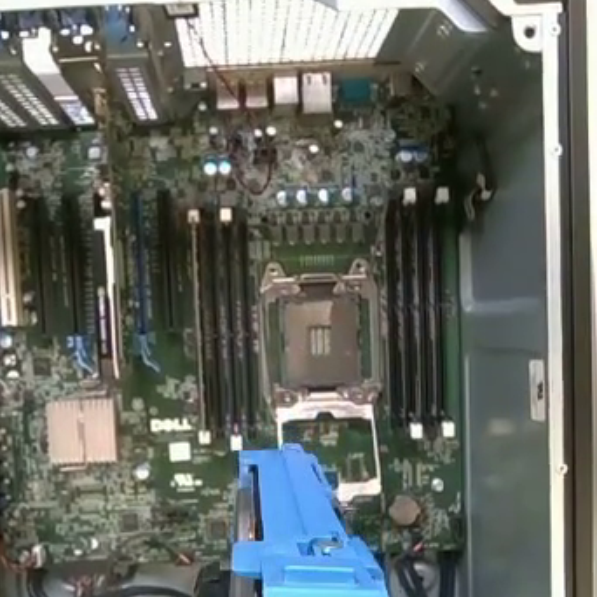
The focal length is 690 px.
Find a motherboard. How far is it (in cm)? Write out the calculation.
Position in the image: (208, 285)
Opposite edges: (201, 105), (220, 553)
Apparent size = √((220 - 201)² + (553 - 105)²) = 448 px
Actual size ≈ 29.1 cm
Distance from the camera = focal length × actual size / apparent size = 690 × 29.1 / 448 = 44.8 cm
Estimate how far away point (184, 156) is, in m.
0.444
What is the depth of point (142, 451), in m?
0.456
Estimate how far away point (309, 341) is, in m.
0.449
